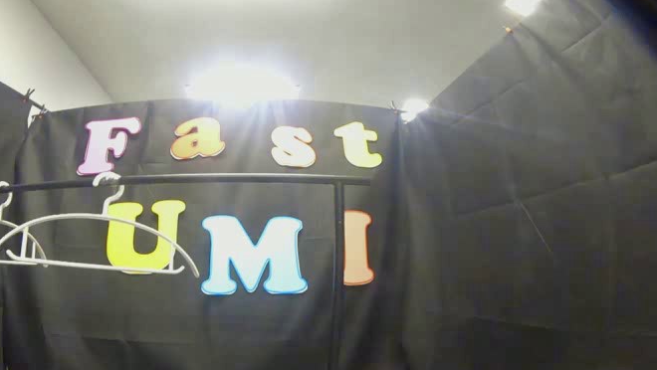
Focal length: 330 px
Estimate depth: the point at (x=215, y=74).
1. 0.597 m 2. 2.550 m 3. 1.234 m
2.
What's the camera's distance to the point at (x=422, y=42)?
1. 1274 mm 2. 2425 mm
2.
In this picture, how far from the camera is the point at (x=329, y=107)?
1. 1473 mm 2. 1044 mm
1.
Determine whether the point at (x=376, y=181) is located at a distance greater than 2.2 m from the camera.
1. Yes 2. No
2.
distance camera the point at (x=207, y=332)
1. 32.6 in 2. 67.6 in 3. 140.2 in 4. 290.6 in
1.
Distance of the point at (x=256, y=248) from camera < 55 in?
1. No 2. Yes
2.
